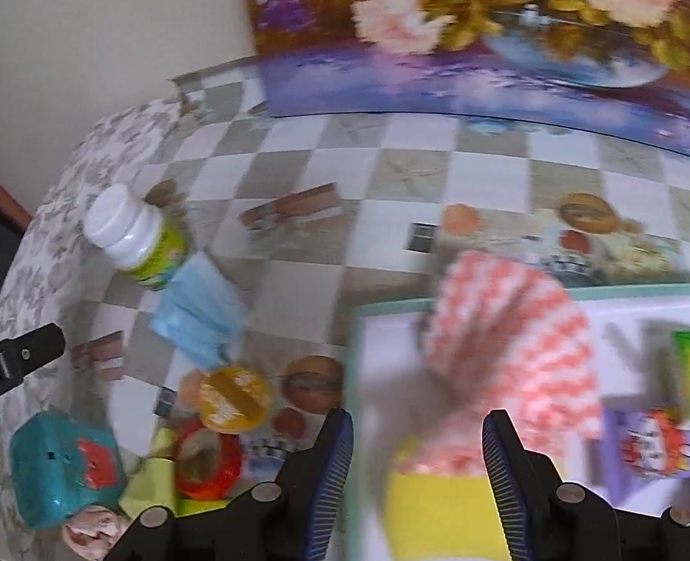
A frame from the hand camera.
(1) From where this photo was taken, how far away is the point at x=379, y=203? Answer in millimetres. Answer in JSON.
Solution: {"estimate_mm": 314}
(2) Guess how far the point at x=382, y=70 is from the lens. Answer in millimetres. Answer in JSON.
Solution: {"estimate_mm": 334}
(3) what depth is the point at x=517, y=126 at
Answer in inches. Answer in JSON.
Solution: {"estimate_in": 12.6}
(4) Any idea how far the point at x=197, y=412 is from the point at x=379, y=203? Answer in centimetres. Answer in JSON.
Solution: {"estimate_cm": 22.0}
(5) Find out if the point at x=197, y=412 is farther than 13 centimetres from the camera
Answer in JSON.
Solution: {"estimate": true}
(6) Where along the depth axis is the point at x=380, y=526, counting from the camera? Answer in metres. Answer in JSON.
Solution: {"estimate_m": 0.201}
